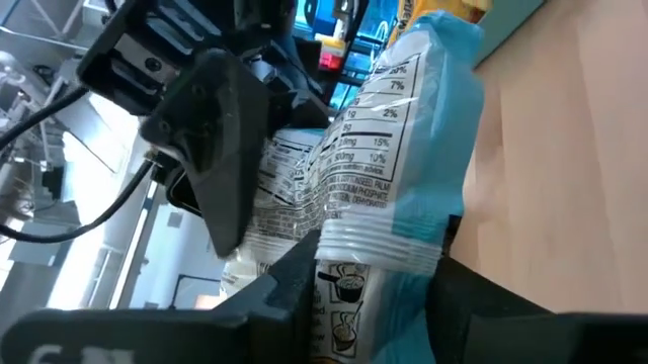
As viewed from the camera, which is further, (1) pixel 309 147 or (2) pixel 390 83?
(1) pixel 309 147

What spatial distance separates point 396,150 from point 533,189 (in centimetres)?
27.7

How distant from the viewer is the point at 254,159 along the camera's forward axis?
14.1 cm

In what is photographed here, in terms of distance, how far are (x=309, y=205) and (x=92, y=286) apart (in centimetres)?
434.7

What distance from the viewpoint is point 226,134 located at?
145 mm

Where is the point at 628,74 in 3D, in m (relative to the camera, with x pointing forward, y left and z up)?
(0.232, -0.215, 0.079)

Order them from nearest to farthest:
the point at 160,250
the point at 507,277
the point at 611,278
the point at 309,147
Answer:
the point at 309,147
the point at 611,278
the point at 507,277
the point at 160,250

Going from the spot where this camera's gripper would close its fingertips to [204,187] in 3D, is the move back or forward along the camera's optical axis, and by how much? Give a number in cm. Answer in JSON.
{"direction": "forward", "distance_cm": 3.8}

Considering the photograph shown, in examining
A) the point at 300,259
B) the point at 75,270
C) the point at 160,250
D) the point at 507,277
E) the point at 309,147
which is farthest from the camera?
the point at 160,250

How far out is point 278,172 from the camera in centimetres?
13.4

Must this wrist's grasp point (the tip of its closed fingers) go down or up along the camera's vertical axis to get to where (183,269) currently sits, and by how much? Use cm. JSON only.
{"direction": "down", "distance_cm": 96.2}

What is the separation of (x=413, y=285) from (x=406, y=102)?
0.154 feet

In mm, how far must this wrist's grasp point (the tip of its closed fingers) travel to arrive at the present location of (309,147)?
46

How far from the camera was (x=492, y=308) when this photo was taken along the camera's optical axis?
5.8 centimetres

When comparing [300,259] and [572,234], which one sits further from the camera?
[572,234]

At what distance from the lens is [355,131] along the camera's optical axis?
0.089 metres

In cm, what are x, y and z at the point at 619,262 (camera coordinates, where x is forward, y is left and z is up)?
(21.4, -19.3, -5.1)

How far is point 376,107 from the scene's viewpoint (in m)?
0.089

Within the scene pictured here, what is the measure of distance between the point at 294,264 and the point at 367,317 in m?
0.021

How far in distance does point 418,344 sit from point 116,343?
0.220 feet

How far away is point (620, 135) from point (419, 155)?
0.236 meters

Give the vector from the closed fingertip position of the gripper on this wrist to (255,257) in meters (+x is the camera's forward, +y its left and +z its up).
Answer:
(0.018, 0.038, -0.009)

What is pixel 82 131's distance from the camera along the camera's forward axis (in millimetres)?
3236

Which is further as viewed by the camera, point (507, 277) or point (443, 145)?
point (507, 277)

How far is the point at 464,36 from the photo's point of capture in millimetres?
95

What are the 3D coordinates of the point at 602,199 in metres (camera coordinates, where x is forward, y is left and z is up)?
(0.232, -0.198, -0.010)

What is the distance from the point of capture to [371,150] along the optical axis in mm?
85
